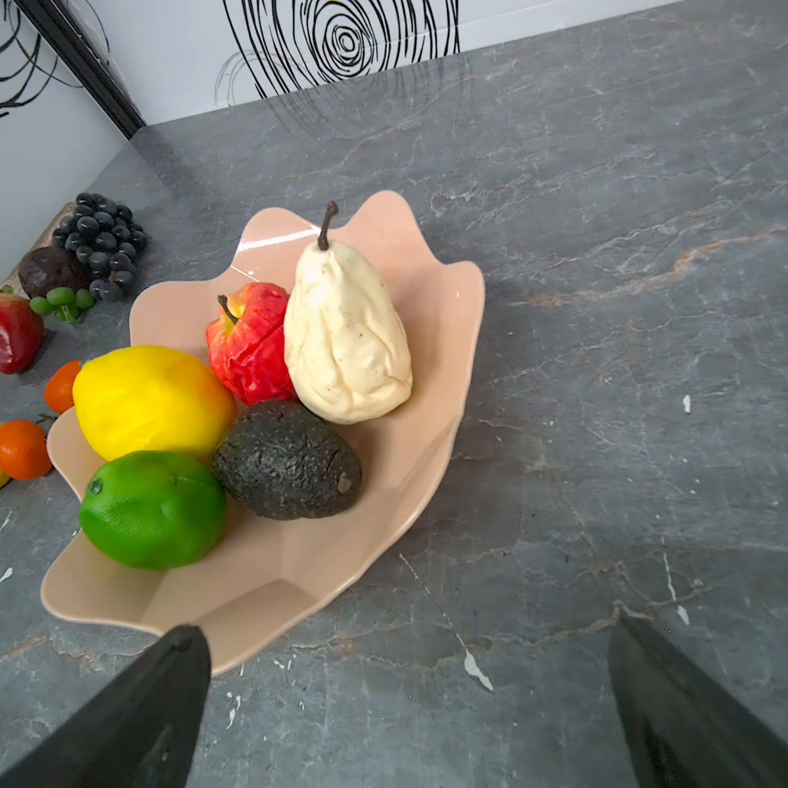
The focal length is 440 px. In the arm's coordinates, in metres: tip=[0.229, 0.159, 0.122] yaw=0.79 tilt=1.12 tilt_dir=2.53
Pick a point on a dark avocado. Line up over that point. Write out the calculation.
Dark avocado: pixel (287, 466)
Going straight down, the gripper lands at: (494, 683)
Gap right in the picture ≈ -0.075 m
Gap up in the picture ≈ 0.077 m
Picture right, in the arm's axes = (cos(yaw), sin(yaw)) = (cos(0.79), sin(0.79)) = (0.704, 0.710)
Picture up, in the arm's axes = (-sin(yaw), cos(yaw)) = (-0.710, 0.704)
Move = gap right · picture right + gap up · picture up = -0.075 · (0.704, 0.710) + 0.077 · (-0.710, 0.704) = (-0.107, 0.001) m
Target = tip + move = (0.229, 0.159) + (-0.107, 0.001) = (0.122, 0.160) m
Length of the move = √((-0.107)² + 0.001²) = 0.107 m
Lined up before moving (within 0.02 m)? 0.107 ≥ 0.02, so no
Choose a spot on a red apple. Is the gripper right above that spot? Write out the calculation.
Red apple: pixel (244, 337)
Going straight down, the gripper lands at: (494, 683)
Gap right in the picture ≈ -0.101 m
Gap up in the picture ≈ 0.143 m
Picture right, in the arm's axes = (cos(yaw), sin(yaw)) = (cos(0.79), sin(0.79)) = (0.704, 0.710)
Picture up, in the arm's axes = (-sin(yaw), cos(yaw)) = (-0.710, 0.704)
Move = gap right · picture right + gap up · picture up = -0.101 · (0.704, 0.710) + 0.143 · (-0.710, 0.704) = (-0.173, 0.029) m
Target = tip + move = (0.229, 0.159) + (-0.173, 0.029) = (0.056, 0.188) m
Length of the move = √((-0.173)² + 0.029²) = 0.175 m
Lined up (within 0.02 m)? 0.175 ≥ 0.02, so no
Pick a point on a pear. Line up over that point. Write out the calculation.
Pear: pixel (349, 362)
Going straight down, the gripper lands at: (494, 683)
Gap right in the picture ≈ -0.038 m
Gap up in the picture ≈ 0.109 m
Picture right, in the arm's axes = (cos(yaw), sin(yaw)) = (cos(0.79), sin(0.79)) = (0.704, 0.710)
Picture up, in the arm's axes = (-sin(yaw), cos(yaw)) = (-0.710, 0.704)
Move = gap right · picture right + gap up · picture up = -0.038 · (0.704, 0.710) + 0.109 · (-0.710, 0.704) = (-0.104, 0.050) m
Target = tip + move = (0.229, 0.159) + (-0.104, 0.050) = (0.125, 0.209) m
Length of the move = √((-0.104)² + 0.050²) = 0.115 m
Lined up before moving (within 0.02 m)? 0.115 ≥ 0.02, so no
